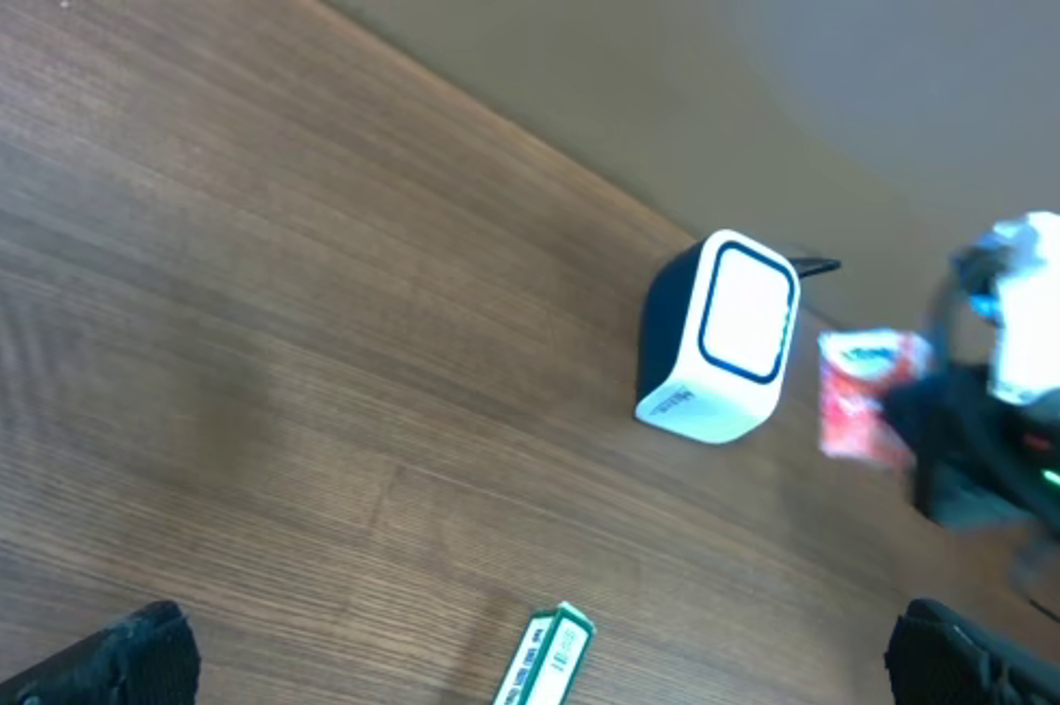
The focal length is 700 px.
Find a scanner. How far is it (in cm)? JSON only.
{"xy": [723, 336], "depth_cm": 45.1}
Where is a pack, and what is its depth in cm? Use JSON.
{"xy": [857, 394], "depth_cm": 39.9}
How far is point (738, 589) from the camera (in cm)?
48.0
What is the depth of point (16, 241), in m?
0.326
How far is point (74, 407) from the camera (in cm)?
31.6
